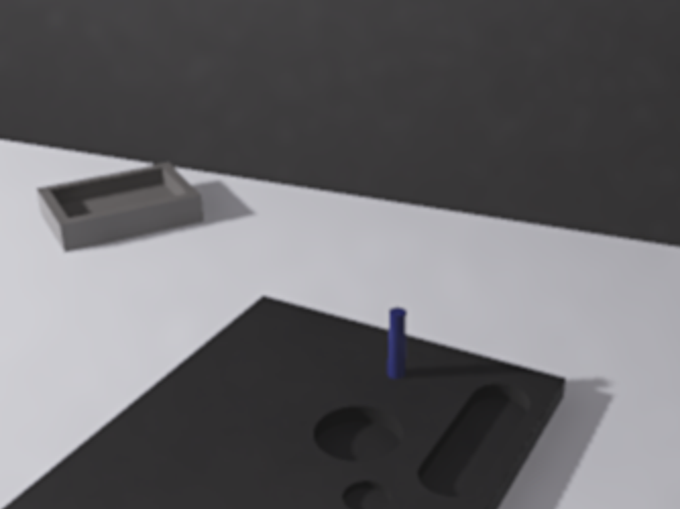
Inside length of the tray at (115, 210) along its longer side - 6.9 cm
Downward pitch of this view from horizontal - 28 degrees
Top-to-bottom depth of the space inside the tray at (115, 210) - 1.1 cm
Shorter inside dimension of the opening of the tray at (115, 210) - 4.5 cm
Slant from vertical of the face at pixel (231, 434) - 90 degrees
